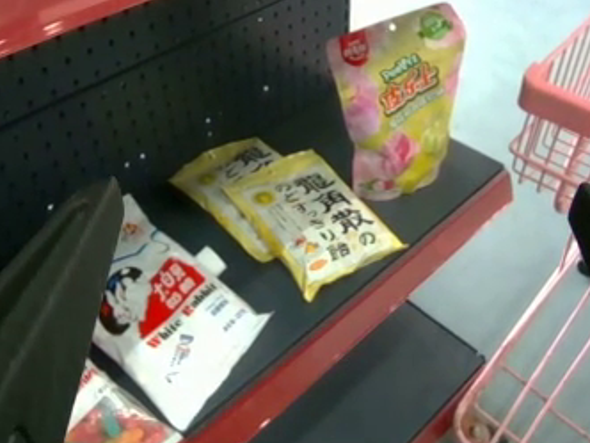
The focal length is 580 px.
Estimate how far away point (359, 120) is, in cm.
61.7
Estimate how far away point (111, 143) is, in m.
0.65
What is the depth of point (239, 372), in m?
0.54
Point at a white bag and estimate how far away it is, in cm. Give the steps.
Location: (178, 326)
Edge pixels: (116, 358), (197, 264)
Apparent span = √((197 - 116)² + (358 - 264)²) = 124 px
Physical span ≈ 11.4 cm
Depth = focal length · physical span / apparent span = 580 · 11.4 / 124 = 53.3 cm
